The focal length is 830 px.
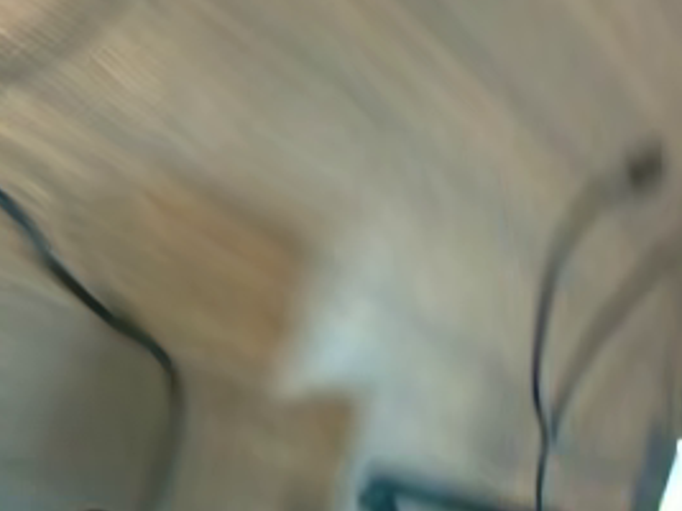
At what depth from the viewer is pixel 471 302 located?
39.1cm

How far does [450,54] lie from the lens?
34.3cm

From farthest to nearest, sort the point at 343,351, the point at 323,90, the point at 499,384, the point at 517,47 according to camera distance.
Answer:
the point at 499,384 > the point at 517,47 > the point at 343,351 > the point at 323,90

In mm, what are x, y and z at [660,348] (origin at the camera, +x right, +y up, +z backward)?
(179, -54, -521)

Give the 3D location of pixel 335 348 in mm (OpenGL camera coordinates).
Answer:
(-3, -38, -339)

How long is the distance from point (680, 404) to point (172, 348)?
0.386m

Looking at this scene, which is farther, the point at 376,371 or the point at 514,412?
the point at 514,412

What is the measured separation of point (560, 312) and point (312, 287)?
0.554 feet

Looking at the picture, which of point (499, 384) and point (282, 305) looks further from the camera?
point (499, 384)

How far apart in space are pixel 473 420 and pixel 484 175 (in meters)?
0.120

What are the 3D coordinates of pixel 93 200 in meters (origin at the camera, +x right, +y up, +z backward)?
(-0.077, 0.017, -0.250)

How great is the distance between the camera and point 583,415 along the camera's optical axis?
19.03 inches

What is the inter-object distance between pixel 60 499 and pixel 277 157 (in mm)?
140

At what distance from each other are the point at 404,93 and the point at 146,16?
11.7 cm

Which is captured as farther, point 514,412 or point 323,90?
point 514,412

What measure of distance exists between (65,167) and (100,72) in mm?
30

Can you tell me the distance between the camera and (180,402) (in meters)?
0.292

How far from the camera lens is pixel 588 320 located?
462mm

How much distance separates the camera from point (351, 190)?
1.064 feet

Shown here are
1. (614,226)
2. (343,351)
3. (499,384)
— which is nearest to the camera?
(343,351)

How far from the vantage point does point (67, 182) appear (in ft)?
0.794

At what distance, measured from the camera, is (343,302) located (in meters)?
0.336

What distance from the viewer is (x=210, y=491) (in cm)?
31.3
